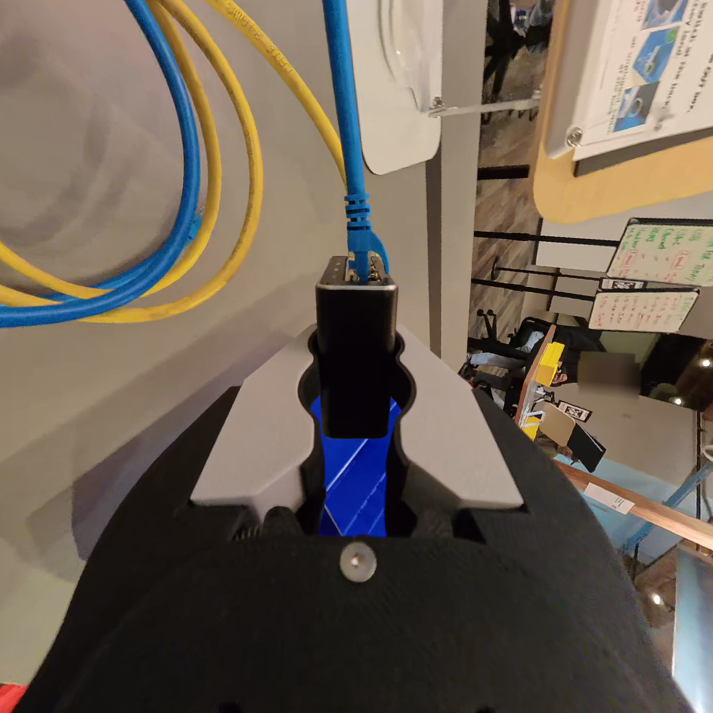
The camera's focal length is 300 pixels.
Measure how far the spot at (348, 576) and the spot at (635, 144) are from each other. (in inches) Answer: 14.9 in
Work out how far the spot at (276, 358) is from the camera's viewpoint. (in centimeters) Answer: 10.6 cm
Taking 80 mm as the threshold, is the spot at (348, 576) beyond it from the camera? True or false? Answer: false
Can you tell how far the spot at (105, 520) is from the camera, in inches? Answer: 8.3 in
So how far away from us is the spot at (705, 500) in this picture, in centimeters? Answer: 477.2 cm
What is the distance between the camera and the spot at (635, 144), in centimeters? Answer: 25.1 cm
